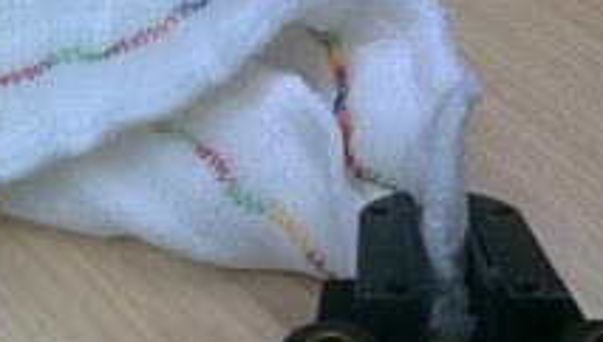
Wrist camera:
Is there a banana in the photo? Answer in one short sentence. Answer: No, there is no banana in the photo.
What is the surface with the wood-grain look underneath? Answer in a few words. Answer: Under the white cloth
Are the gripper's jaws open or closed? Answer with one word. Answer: Closed
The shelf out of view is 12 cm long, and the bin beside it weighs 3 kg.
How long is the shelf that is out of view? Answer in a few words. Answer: 12 cm long
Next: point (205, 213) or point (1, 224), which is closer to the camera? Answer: point (205, 213)
